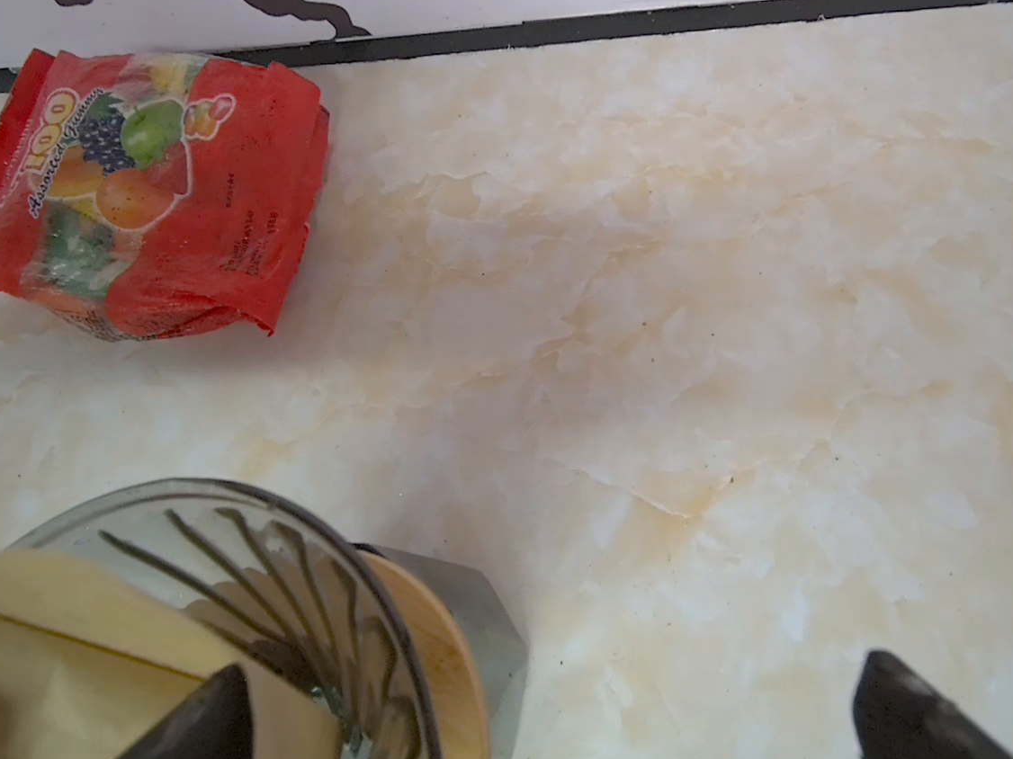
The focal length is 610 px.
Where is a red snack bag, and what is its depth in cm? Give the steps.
Position in the image: (138, 198)
Edge pixels: (88, 329), (194, 56)
Size in pixels = sqrt((194 - 88)^2 + (329 - 56)^2) = 293 px
Real size: about 14.4 cm
Depth = focal length * real size / size in pixels = 610 * 14.4 / 293 = 30.0 cm
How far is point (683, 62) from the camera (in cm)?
36.2
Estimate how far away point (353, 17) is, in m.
0.41
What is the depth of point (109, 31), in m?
0.41
